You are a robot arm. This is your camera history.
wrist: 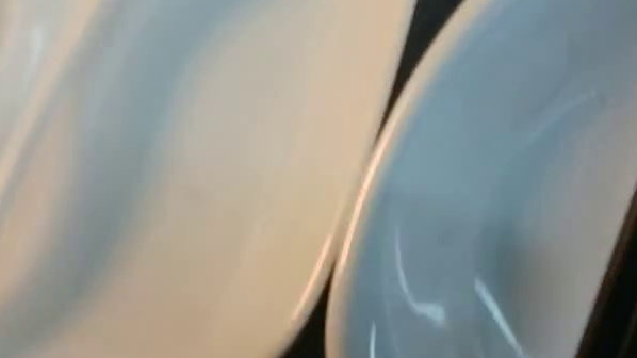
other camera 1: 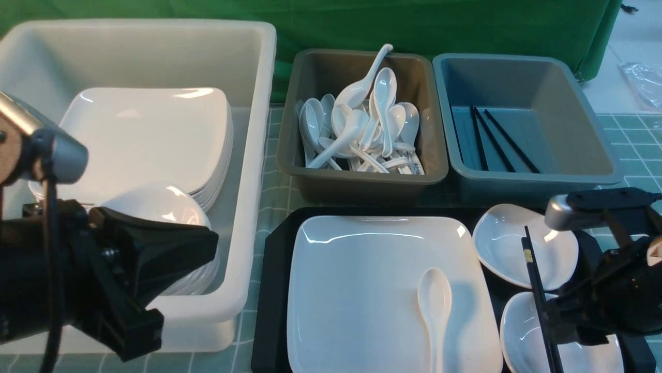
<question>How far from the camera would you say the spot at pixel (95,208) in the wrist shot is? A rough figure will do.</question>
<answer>approximately 0.20 meters</answer>
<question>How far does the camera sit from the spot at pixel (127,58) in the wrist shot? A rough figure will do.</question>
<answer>approximately 0.20 meters</answer>
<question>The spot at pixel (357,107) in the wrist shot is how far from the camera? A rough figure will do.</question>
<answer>approximately 0.19 meters</answer>
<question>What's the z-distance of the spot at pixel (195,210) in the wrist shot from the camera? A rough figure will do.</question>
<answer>approximately 0.20 meters</answer>
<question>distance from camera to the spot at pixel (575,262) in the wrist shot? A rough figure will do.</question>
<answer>approximately 0.19 meters</answer>
